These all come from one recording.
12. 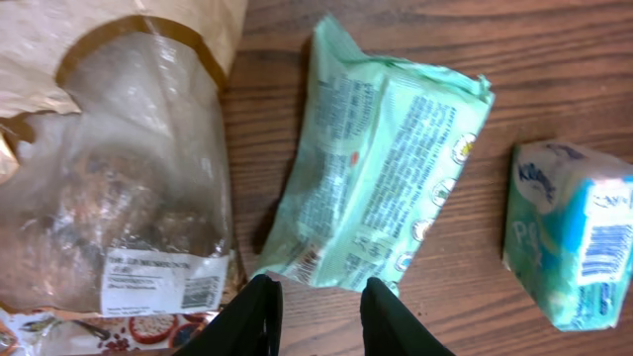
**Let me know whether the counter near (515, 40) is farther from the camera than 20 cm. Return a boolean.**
false

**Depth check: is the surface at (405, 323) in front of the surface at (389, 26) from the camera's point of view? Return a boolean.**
true

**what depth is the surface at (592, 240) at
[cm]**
around 12.2 cm

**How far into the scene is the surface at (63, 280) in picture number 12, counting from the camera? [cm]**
around 13.5 cm

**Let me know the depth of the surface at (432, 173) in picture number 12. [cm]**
around 13.1 cm

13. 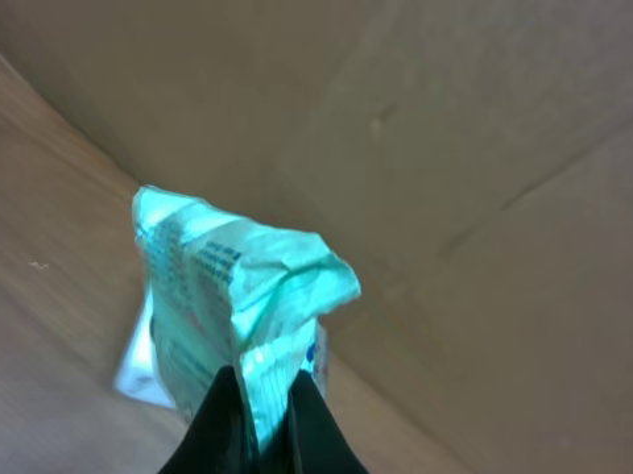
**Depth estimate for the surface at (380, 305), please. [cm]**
around 38.0 cm

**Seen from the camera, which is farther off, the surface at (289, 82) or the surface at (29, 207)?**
the surface at (29, 207)

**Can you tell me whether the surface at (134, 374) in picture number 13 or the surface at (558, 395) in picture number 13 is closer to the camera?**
the surface at (134, 374) in picture number 13

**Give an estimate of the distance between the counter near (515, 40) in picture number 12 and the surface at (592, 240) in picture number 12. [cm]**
around 9.1 cm

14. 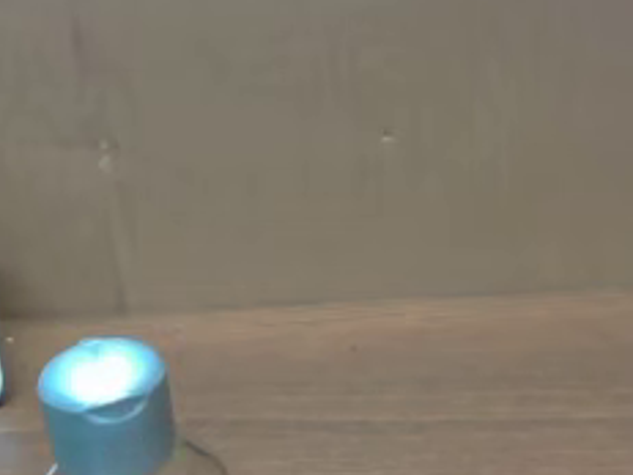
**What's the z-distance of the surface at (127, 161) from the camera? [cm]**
around 61.6 cm

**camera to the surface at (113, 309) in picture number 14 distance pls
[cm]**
around 65.7 cm

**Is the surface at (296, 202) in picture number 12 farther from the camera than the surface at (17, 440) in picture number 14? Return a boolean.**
false

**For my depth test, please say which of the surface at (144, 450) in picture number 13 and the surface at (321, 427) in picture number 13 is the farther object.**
the surface at (144, 450) in picture number 13

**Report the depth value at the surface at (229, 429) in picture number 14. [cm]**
around 48.7 cm

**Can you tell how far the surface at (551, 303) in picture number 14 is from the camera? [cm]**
around 61.4 cm

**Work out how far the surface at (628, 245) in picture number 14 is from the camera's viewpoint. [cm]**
around 62.1 cm

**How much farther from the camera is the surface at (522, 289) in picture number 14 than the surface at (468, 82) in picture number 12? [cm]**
51.1 cm

